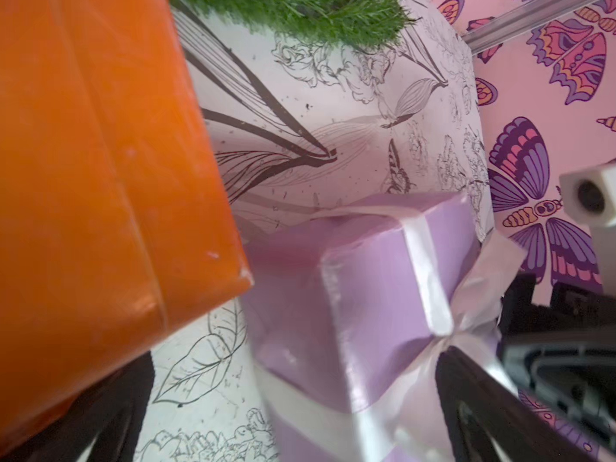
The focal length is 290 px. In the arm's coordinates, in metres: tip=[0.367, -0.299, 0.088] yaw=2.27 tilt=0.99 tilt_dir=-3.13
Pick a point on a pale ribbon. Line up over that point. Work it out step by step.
Pale ribbon: at (403, 421)
Going straight down, the gripper lands at: (195, 330)
Gap right in the image ≈ 0.055 m
Gap up in the image ≈ -0.031 m
Image right, in the arm's axes = (cos(yaw), sin(yaw)) = (cos(2.27), sin(2.27)) = (-0.644, 0.765)
Image up, in the arm's axes = (-sin(yaw), cos(yaw)) = (-0.765, -0.644)
Move = gap right × image right + gap up × image up = 0.055 × (-0.644, 0.765) + (-0.031) × (-0.765, -0.644) = (-0.012, 0.062) m
New position = tip + move = (0.367, -0.299) + (-0.012, 0.062) = (0.355, -0.237) m
Length of the move = √((-0.012)² + 0.062²) = 0.063 m
Already lined up (within 0.02 m)? 0.063 ≥ 0.02, so no
